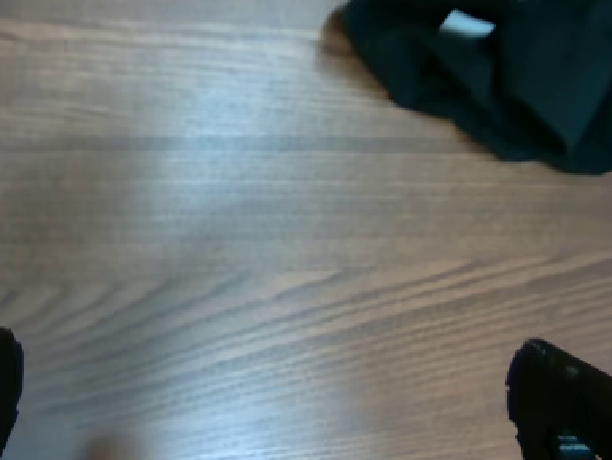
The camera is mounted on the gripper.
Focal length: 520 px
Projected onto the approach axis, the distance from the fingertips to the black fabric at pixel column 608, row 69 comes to 26.2 centimeters.
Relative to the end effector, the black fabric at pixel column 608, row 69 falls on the right.
